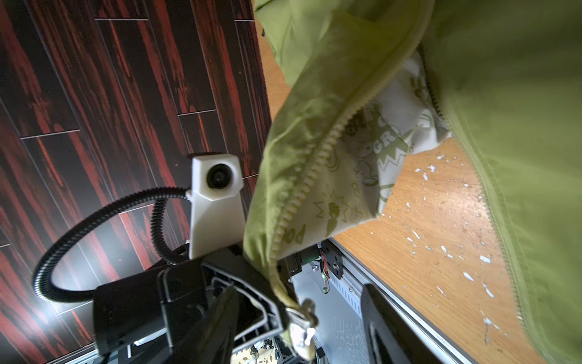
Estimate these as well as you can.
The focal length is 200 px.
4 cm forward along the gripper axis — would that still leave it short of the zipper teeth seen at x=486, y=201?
Yes.
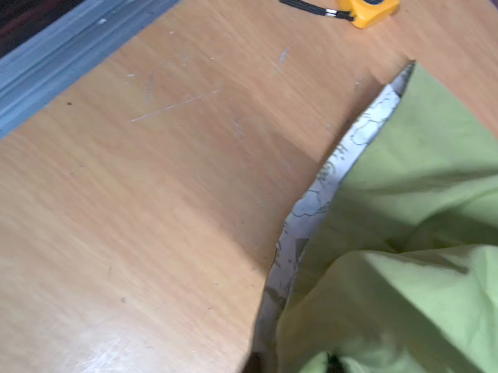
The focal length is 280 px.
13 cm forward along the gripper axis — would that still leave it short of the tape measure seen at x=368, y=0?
Yes.
